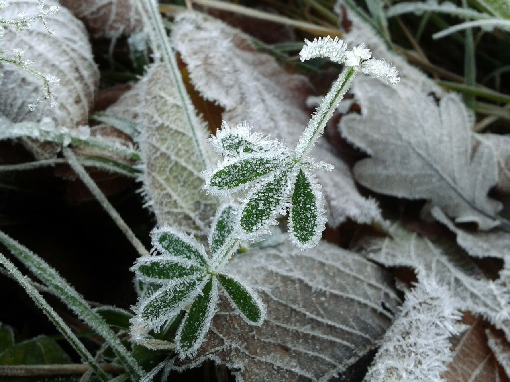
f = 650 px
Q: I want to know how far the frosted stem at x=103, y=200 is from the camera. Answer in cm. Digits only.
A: 13.4
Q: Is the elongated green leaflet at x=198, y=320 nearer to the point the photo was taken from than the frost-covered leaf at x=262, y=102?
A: yes
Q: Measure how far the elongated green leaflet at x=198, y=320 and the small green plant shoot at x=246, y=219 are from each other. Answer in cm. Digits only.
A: 2.3
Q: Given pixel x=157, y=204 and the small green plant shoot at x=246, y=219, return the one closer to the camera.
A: small green plant shoot at x=246, y=219
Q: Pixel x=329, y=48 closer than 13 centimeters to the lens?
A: yes
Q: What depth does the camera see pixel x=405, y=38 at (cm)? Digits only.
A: 20.3
